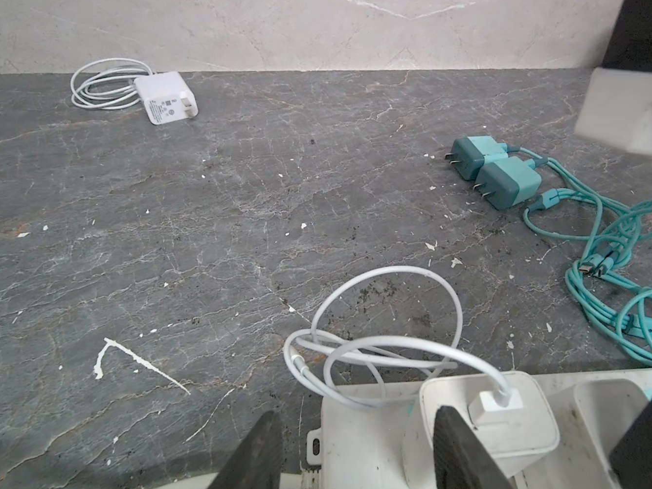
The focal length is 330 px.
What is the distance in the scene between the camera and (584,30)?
529mm

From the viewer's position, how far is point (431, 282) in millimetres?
252

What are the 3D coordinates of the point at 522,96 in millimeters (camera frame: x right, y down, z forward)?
(294, -207, 461)

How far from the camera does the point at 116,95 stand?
41.7 centimetres

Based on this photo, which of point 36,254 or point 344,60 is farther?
point 344,60

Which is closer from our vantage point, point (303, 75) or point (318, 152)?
point (318, 152)

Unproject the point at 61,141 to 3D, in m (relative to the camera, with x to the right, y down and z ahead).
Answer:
(-0.262, -0.097, 0.360)

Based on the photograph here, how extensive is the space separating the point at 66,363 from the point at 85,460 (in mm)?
59

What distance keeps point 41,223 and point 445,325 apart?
0.326 metres

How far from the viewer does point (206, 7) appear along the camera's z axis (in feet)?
1.464

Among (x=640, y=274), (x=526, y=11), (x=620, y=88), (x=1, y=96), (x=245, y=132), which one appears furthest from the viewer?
(x=526, y=11)

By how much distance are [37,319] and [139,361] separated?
78mm

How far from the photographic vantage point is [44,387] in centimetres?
20.8

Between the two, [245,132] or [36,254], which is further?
[245,132]

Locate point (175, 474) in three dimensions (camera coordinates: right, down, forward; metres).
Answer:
(-0.076, 0.111, 0.179)

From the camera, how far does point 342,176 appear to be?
33.3 centimetres

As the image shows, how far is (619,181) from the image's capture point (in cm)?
33.8

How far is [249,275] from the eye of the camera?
0.257m

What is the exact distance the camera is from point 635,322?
0.216 metres

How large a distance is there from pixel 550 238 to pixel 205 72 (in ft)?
1.525

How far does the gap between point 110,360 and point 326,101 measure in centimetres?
34.6

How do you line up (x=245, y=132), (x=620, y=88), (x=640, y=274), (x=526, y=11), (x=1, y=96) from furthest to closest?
1. (x=526, y=11)
2. (x=1, y=96)
3. (x=245, y=132)
4. (x=640, y=274)
5. (x=620, y=88)

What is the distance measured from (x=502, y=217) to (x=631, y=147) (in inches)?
8.87
